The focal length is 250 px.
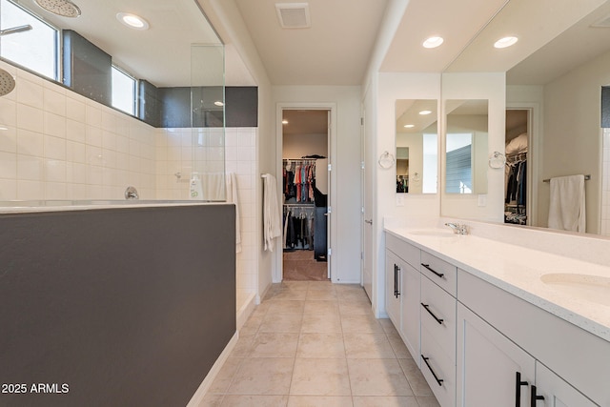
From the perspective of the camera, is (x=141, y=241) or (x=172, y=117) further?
(x=172, y=117)

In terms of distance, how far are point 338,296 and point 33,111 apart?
2.85 metres

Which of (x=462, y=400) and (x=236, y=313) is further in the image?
(x=236, y=313)

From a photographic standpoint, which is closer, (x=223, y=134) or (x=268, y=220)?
(x=223, y=134)

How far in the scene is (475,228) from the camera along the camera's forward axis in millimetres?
1782

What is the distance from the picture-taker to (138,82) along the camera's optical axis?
5.96 feet

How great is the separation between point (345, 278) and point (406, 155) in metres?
1.83

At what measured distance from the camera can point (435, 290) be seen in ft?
4.26

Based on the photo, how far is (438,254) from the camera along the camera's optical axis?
1229mm

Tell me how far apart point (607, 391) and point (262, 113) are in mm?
2910

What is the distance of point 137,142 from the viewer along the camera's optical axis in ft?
5.45

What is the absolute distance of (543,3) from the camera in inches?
47.6

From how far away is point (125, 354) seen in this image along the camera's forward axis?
88 cm

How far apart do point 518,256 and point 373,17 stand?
2.07 m

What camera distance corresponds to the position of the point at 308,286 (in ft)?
10.7

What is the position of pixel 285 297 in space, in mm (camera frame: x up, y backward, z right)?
(-1087, -2879, -225)

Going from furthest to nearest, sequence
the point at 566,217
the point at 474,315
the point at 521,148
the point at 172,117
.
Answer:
the point at 172,117
the point at 521,148
the point at 566,217
the point at 474,315

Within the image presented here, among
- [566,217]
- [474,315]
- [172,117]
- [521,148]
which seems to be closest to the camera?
[474,315]

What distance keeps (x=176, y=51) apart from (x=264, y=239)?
1.91m

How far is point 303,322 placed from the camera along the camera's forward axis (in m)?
2.30

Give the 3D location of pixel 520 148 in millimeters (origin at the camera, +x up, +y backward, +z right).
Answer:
(305, -1381, 1193)

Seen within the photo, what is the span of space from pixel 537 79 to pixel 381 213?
1.40 metres

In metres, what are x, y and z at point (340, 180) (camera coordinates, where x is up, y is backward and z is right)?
(0.31, -3.34, 0.48)
